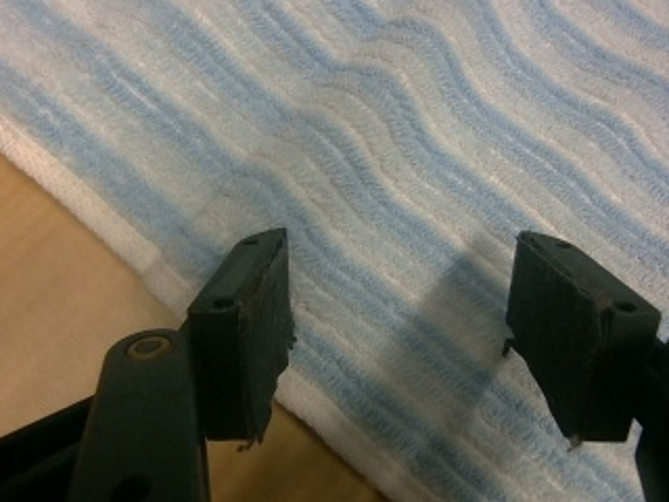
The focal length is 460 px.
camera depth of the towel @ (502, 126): 0.13 metres.
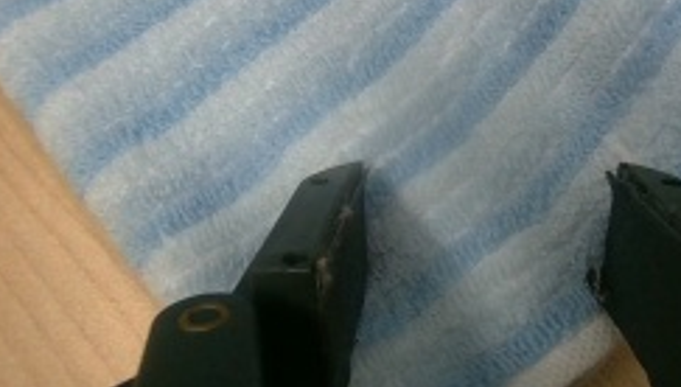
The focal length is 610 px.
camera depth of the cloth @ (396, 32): 0.11 metres.
